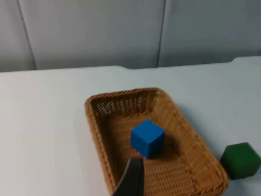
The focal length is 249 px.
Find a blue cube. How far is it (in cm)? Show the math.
Location: (147, 137)
Edge pixels: (137, 151), (158, 125)
Size in the image = sqrt((158 - 137)^2 + (151 - 125)^2) = 33 px
Real size ≈ 6.8 cm
Distance from the camera = focal length * real size / size in the image = 249 * 6.8 / 33 = 51.3 cm
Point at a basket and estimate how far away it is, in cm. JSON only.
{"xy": [122, 93], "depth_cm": 59.1}
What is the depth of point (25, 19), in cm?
70.9
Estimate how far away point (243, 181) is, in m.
0.495
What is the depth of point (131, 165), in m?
0.103
